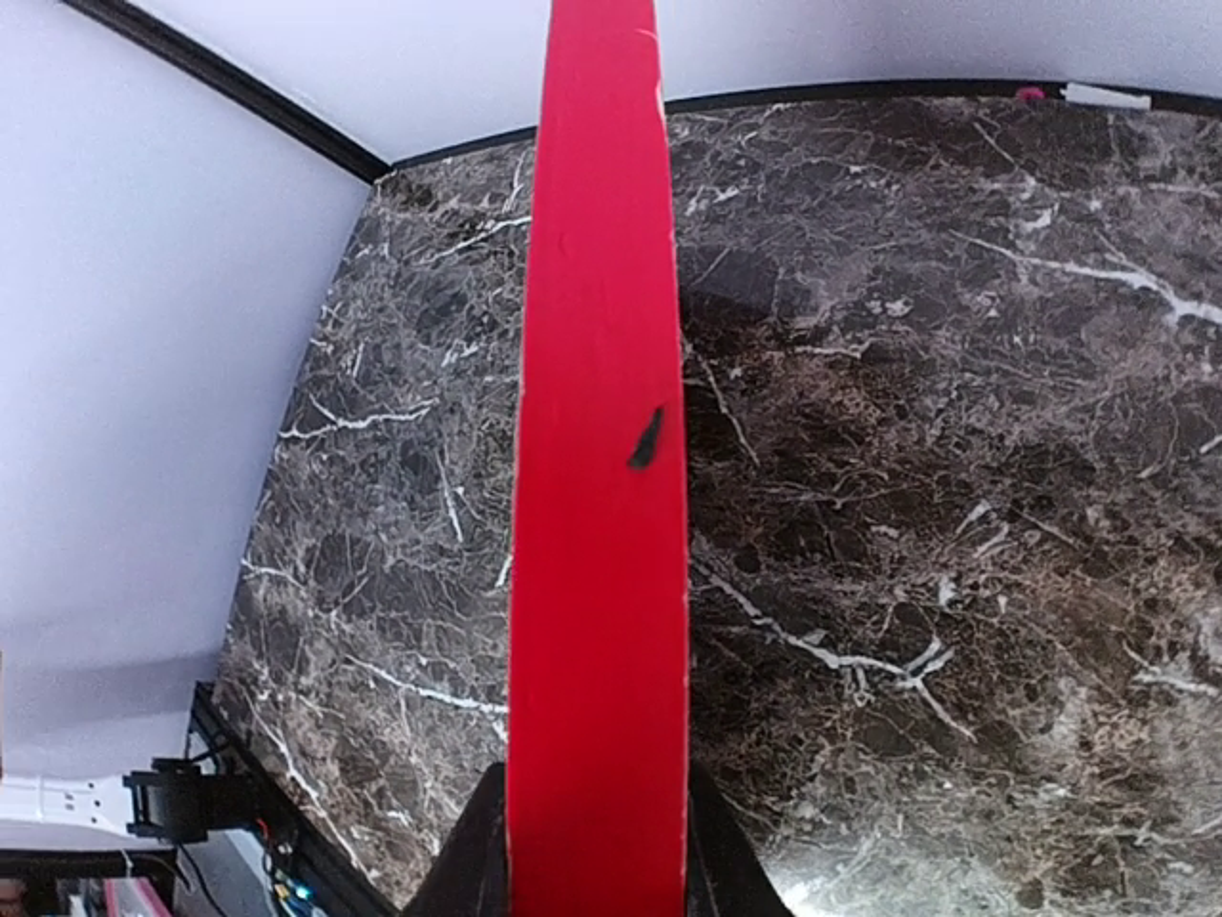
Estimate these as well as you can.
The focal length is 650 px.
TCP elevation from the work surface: 26.5 cm
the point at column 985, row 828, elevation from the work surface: 0.0 cm
